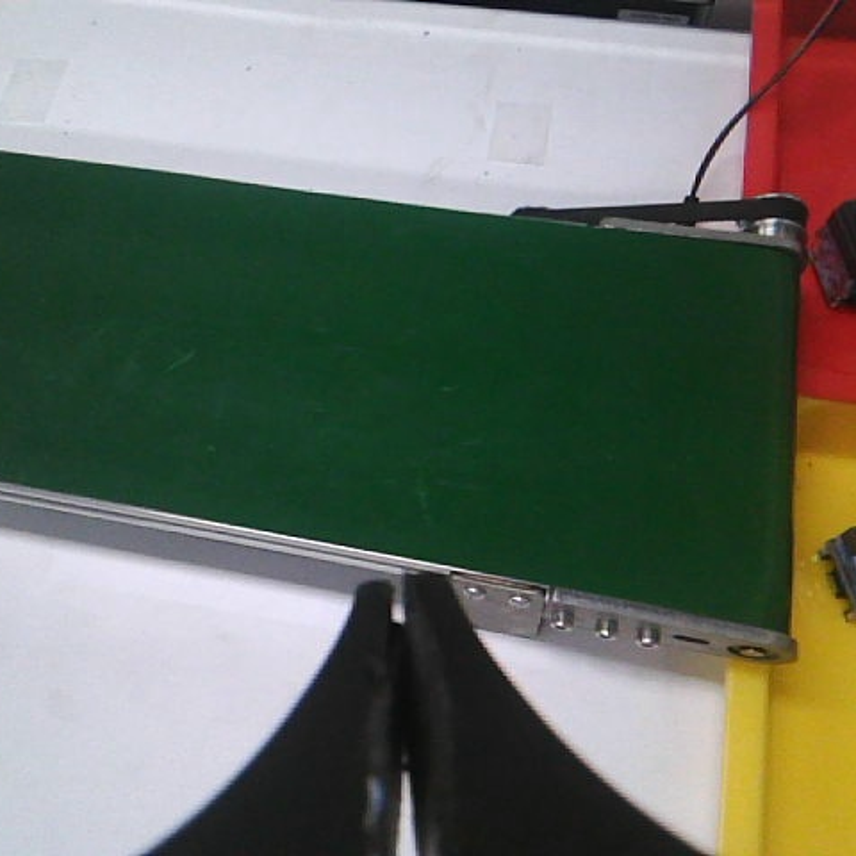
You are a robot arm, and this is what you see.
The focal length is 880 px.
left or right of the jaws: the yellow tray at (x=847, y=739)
That's right.
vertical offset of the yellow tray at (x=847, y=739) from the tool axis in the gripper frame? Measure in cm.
Go 16.0 centimeters down.
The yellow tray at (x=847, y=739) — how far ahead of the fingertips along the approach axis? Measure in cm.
16.9 centimeters.
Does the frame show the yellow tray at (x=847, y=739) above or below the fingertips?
The yellow tray at (x=847, y=739) appears below the fingertips in the frame.
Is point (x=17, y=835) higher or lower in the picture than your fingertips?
Point (x=17, y=835) is lower in the picture.
